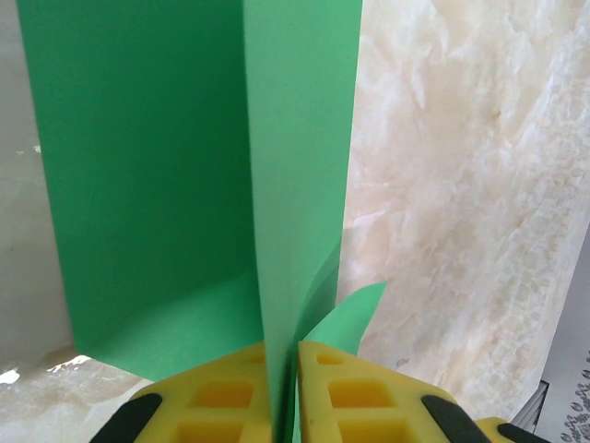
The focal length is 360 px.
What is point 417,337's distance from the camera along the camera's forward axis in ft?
0.716

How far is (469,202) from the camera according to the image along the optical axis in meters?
0.218

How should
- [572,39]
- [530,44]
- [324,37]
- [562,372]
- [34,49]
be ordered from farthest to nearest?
[562,372]
[572,39]
[530,44]
[324,37]
[34,49]

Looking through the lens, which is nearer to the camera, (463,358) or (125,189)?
(125,189)

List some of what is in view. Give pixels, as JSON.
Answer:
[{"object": "upright paper layers", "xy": [295, 166]}]

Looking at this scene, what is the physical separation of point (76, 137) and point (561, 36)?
1.015 feet

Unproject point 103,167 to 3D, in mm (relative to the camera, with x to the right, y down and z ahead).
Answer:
(-43, -13, 84)

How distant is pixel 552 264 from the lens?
1.329 ft

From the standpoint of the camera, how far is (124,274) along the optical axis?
9.5cm

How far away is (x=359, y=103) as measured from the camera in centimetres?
13.4

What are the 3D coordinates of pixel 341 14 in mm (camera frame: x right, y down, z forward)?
(17, -69, 118)

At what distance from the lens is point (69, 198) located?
0.264 ft

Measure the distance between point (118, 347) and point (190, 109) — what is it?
0.066 meters

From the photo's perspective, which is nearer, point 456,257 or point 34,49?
point 34,49

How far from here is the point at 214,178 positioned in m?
0.104

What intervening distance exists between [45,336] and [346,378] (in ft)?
0.230

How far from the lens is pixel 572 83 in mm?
288

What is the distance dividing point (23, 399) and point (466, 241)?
0.755 ft
